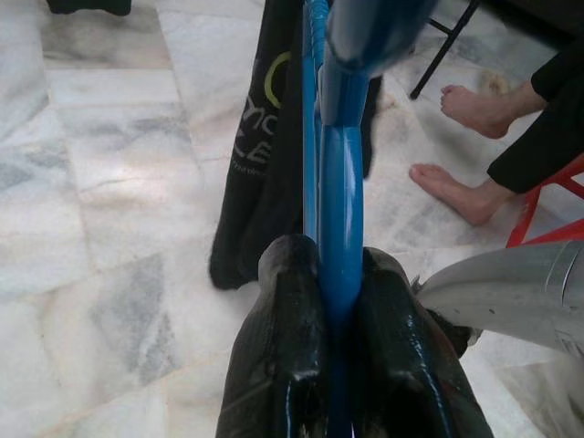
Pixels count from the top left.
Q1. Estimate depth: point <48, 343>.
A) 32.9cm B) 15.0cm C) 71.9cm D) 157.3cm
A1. C

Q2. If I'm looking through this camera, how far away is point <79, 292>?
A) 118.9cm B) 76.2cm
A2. B

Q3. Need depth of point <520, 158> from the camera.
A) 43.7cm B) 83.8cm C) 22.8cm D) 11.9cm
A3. B

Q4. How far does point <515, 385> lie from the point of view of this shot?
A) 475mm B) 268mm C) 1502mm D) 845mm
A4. D

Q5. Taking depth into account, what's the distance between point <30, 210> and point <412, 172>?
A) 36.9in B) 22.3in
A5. A

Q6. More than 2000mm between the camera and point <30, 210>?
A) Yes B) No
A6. B

